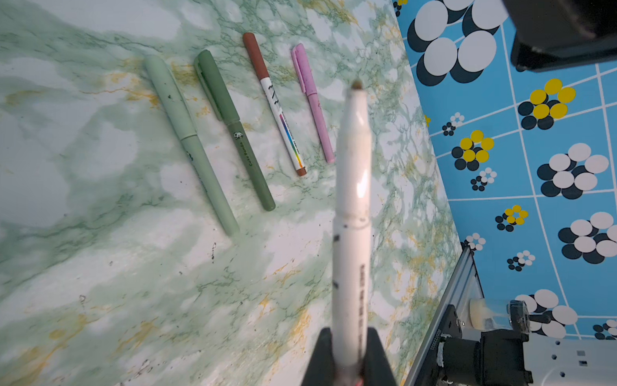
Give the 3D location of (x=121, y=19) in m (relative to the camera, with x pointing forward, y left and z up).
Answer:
(0.208, 0.130, 0.115)

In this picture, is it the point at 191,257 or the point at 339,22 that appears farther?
the point at 339,22

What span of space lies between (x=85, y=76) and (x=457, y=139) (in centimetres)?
65.9

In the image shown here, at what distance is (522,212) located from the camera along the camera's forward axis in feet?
1.815

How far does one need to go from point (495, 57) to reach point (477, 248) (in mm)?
432

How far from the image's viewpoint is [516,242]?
0.576 meters

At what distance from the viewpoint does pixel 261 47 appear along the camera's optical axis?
28.9 cm

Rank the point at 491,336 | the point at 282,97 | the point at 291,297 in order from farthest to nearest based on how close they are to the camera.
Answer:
the point at 491,336 > the point at 282,97 > the point at 291,297

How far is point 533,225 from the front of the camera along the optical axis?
0.543 metres

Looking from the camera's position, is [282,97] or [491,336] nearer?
[282,97]

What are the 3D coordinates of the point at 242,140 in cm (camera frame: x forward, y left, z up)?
(24.4, 5.5, 4.4)

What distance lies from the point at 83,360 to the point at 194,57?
0.207m

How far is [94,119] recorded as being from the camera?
0.618ft

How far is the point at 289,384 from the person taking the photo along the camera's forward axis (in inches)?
9.62

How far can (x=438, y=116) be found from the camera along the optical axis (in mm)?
622

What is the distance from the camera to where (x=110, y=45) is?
7.90 inches

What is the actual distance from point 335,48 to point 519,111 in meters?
0.436

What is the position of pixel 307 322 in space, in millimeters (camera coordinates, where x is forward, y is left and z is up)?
(269, -2, -120)

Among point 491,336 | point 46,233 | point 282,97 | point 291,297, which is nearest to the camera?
point 46,233

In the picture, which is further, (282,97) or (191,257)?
(282,97)

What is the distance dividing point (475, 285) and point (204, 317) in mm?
672

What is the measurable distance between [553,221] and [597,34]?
0.661m

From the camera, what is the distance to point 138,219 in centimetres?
19.4
